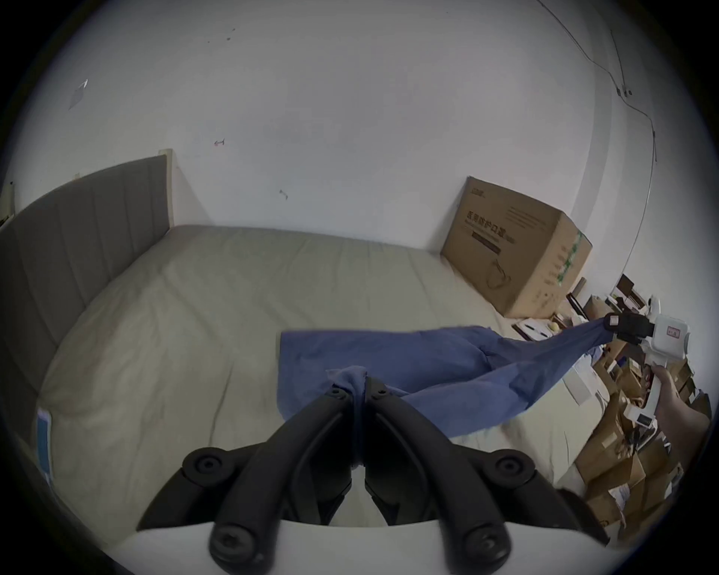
Q: is the point at column 439, row 221 closer than 200 centimetres to the camera
Reply YES or NO.
A: YES
Q: Distance of the point at column 439, row 221 relative to the point at column 339, row 111 in centimeters? No need to be exact. Answer in a sentence.
A: The segment joining the point at column 339, row 111 and the point at column 439, row 221 has a length of 77 centimetres.
Q: quick check: the point at column 498, row 433 or the point at column 422, row 204 closer to cam? Answer in a sentence.
A: Of the point at column 422, row 204 and the point at column 498, row 433, the one nearer the lens is the point at column 498, row 433.
Q: In three-dimensional space, how far apart are the point at column 422, row 204 and the point at column 498, row 433 in centimeters? No need to be exact. Answer in a sentence.
A: The direct distance between the point at column 422, row 204 and the point at column 498, row 433 works out to 104 centimetres.
Q: Can you estimate how far the point at column 248, row 305 is from the point at column 506, row 443 in centimeters? No need to be exact. Answer in a sentence.
A: The vector from the point at column 506, row 443 to the point at column 248, row 305 has a length of 66 centimetres.
Q: Camera-to-point at column 339, row 111 range in centimeters? No need to be exact. Answer in a sentence.
A: Measured from the camera, the point at column 339, row 111 is 70 centimetres away.
